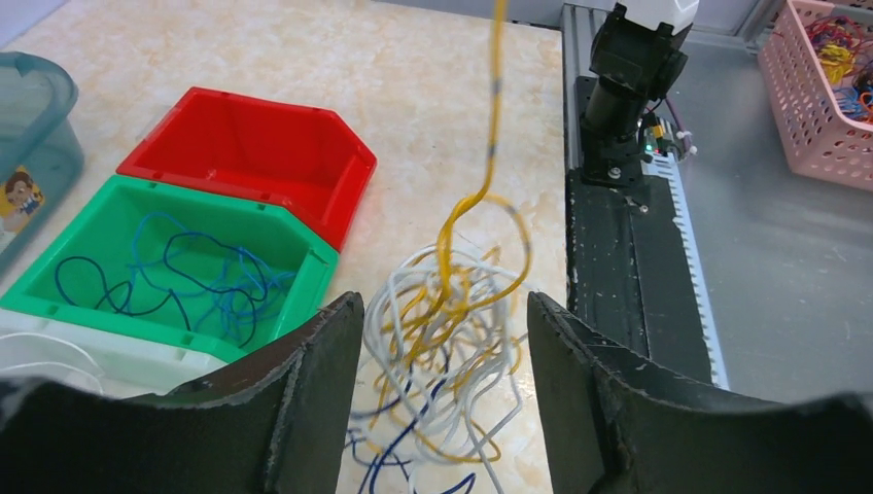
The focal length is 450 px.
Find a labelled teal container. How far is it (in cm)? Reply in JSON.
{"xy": [40, 149], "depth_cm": 37.3}
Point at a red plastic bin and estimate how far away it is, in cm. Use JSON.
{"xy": [238, 146], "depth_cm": 44.9}
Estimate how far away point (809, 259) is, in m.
0.453
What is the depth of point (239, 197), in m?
0.342
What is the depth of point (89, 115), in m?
0.492
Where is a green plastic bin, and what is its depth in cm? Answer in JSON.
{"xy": [249, 225], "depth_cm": 34.8}
